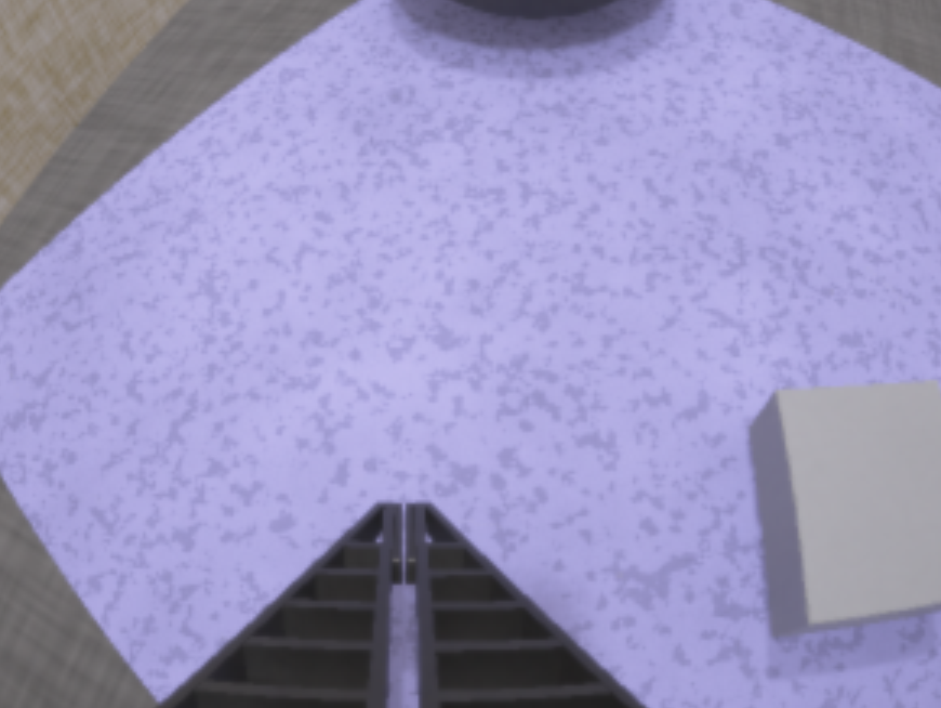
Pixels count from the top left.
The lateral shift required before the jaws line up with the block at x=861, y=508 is 0.09 meters right.
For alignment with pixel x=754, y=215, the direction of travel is right.
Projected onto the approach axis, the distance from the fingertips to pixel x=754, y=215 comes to 0.05 meters.
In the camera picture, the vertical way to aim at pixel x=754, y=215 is up.
